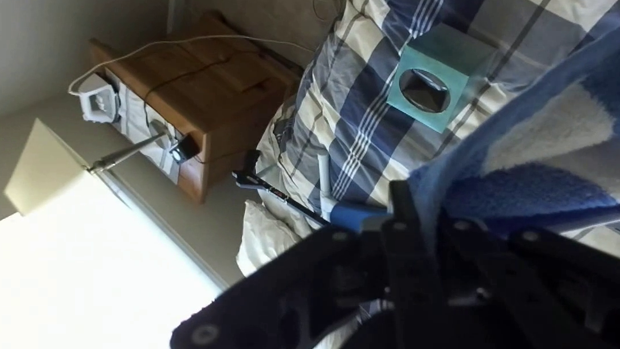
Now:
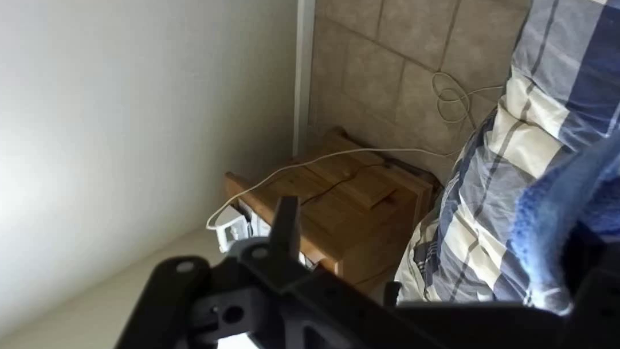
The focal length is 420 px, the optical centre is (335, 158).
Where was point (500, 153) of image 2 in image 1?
[343, 39]
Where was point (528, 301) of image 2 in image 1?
[351, 158]
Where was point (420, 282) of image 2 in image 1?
[276, 149]
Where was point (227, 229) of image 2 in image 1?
[92, 97]
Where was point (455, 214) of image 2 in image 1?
[308, 91]
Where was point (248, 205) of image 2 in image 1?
[116, 75]
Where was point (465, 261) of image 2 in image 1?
[311, 129]
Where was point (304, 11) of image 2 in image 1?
out of view
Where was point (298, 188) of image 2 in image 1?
[170, 65]
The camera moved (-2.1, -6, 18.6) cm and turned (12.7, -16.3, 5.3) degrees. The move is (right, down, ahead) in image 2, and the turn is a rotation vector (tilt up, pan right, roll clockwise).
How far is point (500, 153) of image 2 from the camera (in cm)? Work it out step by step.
In image 1: (343, 39)
Lens distortion: small
Corrected for the turn = (343, 39) rotated by (-12.7, 16.3, -5.3) degrees = (457, 127)
Disparity in x = 457 - 500 = -43 px
Pixels from centre = 457 - 335 = 122 px
Depth = (focal length * move right - pixels from centre * move ahead) / disparity = (420 * (-2.1) - 122 * 18.6) / (-43) = (-882 - 2269.2) / (-43) = -3151.2 / (-43) = 73.3 cm
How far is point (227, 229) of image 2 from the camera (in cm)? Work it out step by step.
In image 1: (92, 97)
Lens distortion: small
Corrected for the turn = (92, 97) rotated by (-12.7, 16.3, -5.3) degrees = (233, 208)
Disparity in y = 208 - 229 = -21 px
Pixels from centre = 208 - 158 = 50 px
Depth = (focal length * move down - pixels from centre * move ahead) / disparity = (420 * (-6) - 50 * 18.6) / (-21) = (-2520 - 930) / (-21) = -3450 / (-21) = 164.3 cm
